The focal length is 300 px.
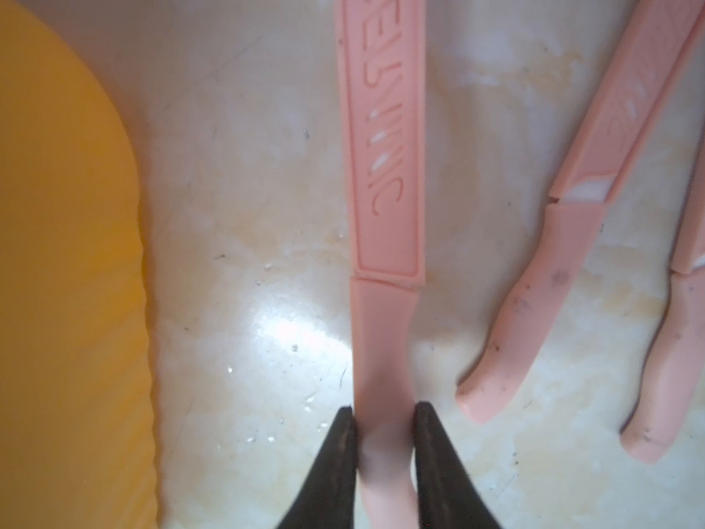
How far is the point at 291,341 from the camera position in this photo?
0.117 m

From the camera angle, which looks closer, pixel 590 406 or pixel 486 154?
pixel 486 154

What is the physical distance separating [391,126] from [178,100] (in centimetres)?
6.4

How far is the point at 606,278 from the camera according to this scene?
0.345 ft

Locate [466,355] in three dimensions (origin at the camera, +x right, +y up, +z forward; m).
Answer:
(0.047, -0.035, 0.117)

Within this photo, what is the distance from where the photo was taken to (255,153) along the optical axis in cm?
9.7

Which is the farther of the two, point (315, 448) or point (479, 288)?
point (315, 448)

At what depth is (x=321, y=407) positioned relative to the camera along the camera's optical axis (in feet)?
0.416

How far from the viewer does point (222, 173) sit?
99mm

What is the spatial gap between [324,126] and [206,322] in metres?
0.079

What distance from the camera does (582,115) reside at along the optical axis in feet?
0.290

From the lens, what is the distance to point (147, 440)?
125 millimetres

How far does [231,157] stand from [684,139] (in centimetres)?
15.0

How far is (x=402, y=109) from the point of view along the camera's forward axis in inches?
3.01

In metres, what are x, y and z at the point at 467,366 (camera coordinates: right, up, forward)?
(0.048, -0.039, 0.119)

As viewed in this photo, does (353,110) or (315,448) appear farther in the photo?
(315,448)

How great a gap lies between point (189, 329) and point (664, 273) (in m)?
0.182

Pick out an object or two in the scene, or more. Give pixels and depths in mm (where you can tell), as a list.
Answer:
- yellow plastic box (93, 275)
- salmon-pink plastic fruit knife (387, 182): 81 mm
